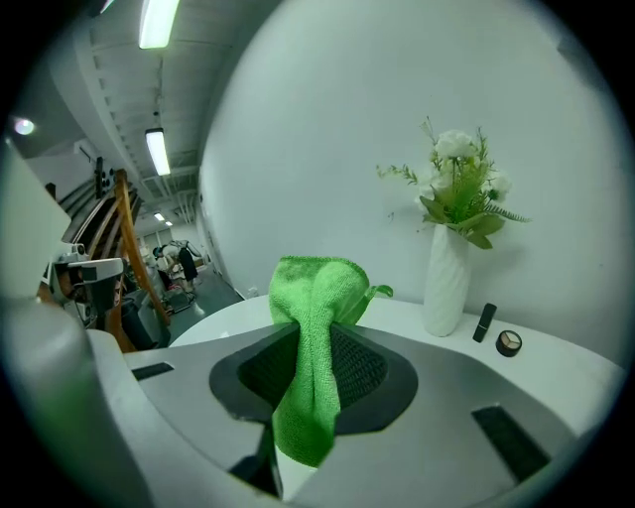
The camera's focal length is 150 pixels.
Let me know how far beyond the cloth at (x=317, y=299) the vase at (x=445, y=283) sits along the viewing direction. (Unit: cm) A rough figure will do. 9cm behind.
Let me know how far beyond the spot at (x=301, y=370) the spot at (x=259, y=139) sits along the viewing direction. (Unit: cm) A rough figure will do. 50cm behind.
Let me know how far beyond the spot at (x=445, y=245) the spot at (x=287, y=114) sits along the viewing direction. (Unit: cm) A rough figure will do. 24cm behind.
